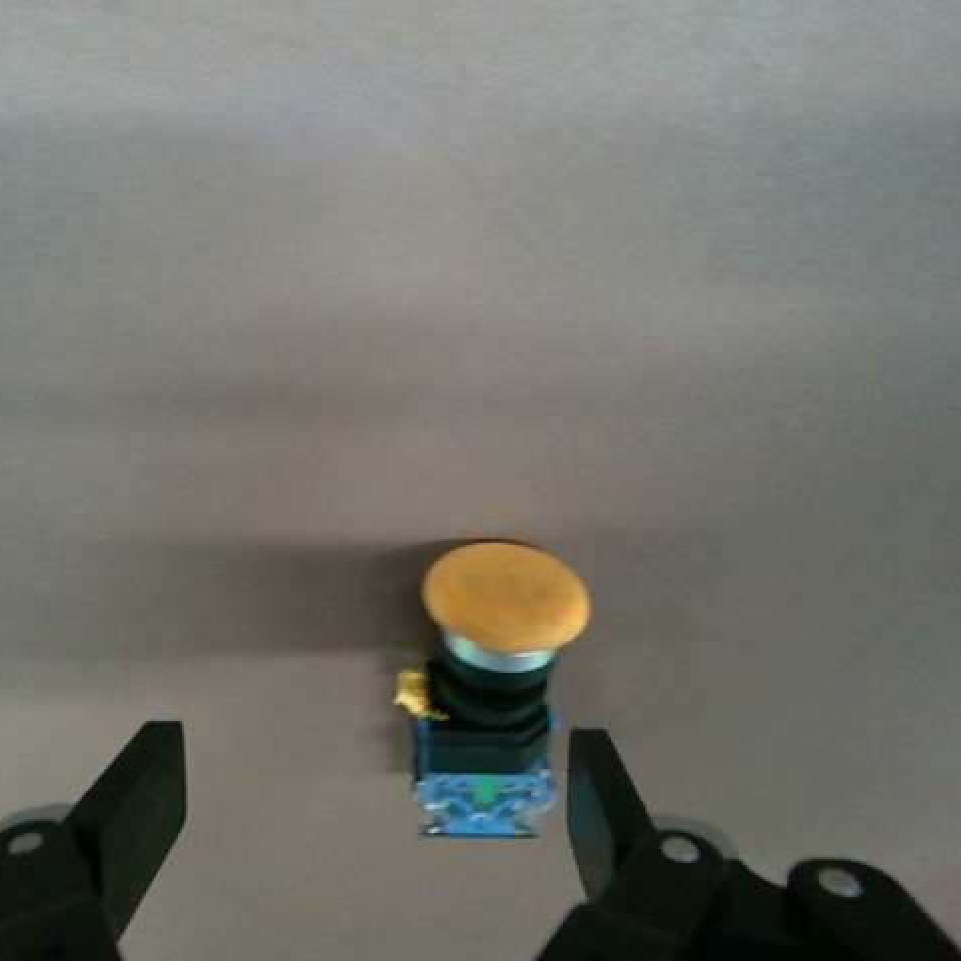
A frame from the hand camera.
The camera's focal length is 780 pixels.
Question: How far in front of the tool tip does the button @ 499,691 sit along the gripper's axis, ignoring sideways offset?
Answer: 21 mm

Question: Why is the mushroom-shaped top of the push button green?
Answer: It isn't green, it's orange-yellow.

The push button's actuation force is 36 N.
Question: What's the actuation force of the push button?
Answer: 36 N

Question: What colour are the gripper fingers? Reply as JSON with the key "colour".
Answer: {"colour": "black"}

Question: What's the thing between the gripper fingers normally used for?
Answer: It's a push-button switch, pressed by hand to control a machine or circuit.

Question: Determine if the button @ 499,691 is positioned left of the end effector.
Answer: no

